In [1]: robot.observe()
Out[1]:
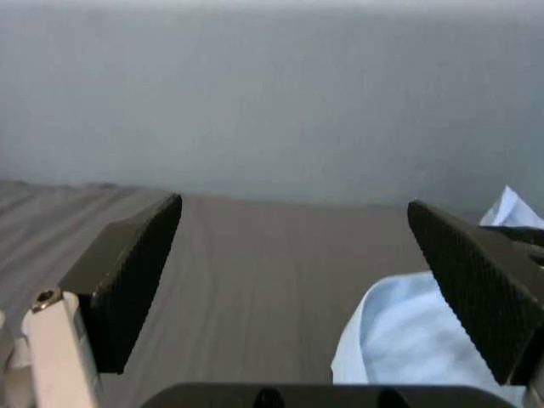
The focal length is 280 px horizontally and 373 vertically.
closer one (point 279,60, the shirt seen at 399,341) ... the shirt seen at 399,341
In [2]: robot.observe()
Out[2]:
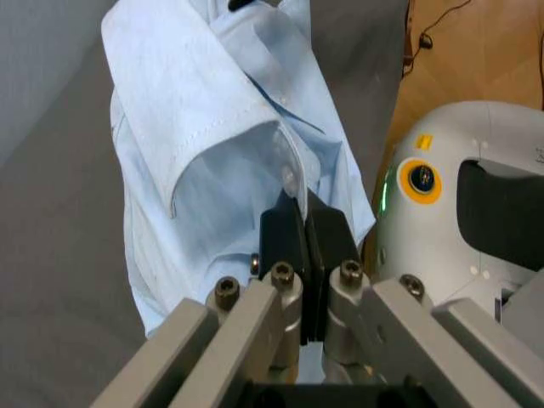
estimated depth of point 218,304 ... 9 centimeters
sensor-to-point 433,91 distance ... 104 centimeters
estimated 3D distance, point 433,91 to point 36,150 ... 120 centimeters
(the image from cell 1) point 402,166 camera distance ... 68 centimeters
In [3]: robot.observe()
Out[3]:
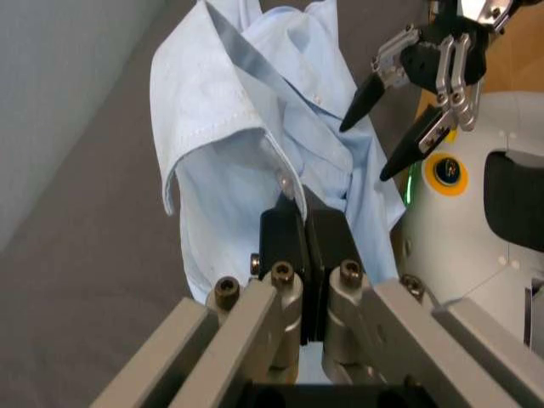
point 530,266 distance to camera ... 50 centimeters
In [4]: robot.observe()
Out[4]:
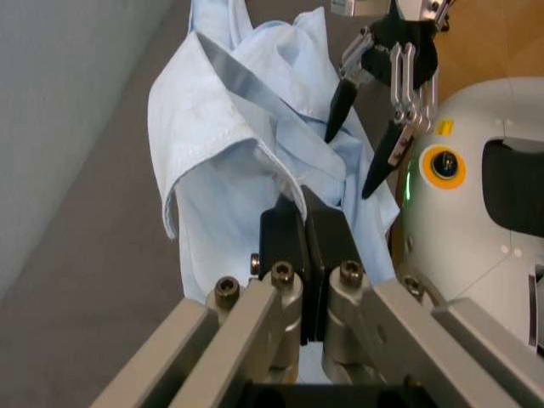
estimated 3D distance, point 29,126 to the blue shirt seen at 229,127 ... 53 centimeters
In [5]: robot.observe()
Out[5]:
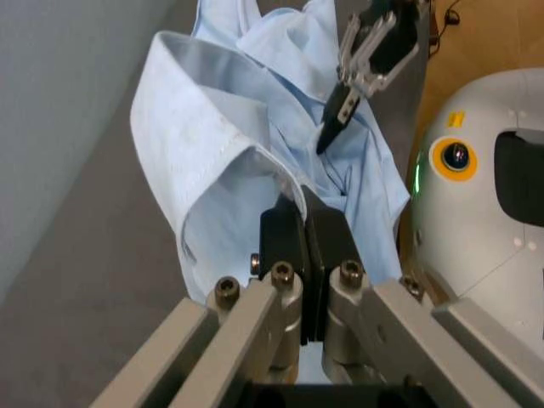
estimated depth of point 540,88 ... 62 centimeters
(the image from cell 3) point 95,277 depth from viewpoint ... 37 centimeters
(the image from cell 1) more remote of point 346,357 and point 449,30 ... point 449,30
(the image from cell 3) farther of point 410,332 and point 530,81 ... point 530,81
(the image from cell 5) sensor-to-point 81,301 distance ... 39 centimeters
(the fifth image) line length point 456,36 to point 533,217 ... 80 centimeters
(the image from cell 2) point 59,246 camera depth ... 35 centimeters
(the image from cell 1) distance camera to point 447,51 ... 58 centimeters
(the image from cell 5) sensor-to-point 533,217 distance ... 52 centimeters
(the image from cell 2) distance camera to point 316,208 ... 13 centimeters
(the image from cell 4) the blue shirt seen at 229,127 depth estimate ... 12 centimeters
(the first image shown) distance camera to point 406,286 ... 36 centimeters
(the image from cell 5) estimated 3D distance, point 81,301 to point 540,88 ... 96 centimeters
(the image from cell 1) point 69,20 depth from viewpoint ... 60 centimeters
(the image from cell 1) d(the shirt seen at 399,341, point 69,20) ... 78 centimeters
